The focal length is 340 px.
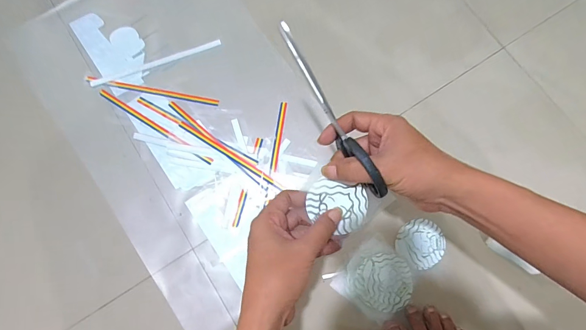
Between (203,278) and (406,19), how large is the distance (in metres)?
0.530

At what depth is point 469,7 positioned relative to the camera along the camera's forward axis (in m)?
0.582

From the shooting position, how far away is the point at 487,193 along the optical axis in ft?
1.029

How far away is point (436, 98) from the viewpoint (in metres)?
0.554

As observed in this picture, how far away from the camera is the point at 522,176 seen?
20.38 inches

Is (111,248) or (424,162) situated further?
(111,248)

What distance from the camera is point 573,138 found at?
20.82 inches

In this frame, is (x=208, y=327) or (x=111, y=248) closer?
(x=208, y=327)

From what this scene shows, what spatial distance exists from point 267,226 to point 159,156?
0.271m

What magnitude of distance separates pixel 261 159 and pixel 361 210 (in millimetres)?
204

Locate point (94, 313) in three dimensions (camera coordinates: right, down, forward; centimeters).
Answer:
(-28.4, 21.2, 48.8)

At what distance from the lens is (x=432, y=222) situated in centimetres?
50.8

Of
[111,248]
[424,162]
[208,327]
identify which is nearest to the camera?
[424,162]

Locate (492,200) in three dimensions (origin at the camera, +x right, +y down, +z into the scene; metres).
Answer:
(0.182, 0.032, 0.311)

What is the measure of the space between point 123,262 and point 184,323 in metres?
0.158

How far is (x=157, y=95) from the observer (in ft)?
1.817

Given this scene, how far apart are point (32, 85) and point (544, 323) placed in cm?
86.9

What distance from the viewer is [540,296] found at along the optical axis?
478mm

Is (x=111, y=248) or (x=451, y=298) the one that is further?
(x=111, y=248)

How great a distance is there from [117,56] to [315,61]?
1.086 ft

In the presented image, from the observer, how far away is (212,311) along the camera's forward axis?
0.483 metres

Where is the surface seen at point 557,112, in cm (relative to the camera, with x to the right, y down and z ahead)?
(41.9, -8.3, 54.1)

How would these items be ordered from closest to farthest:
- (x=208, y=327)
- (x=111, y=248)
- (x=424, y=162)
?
(x=424, y=162) → (x=208, y=327) → (x=111, y=248)
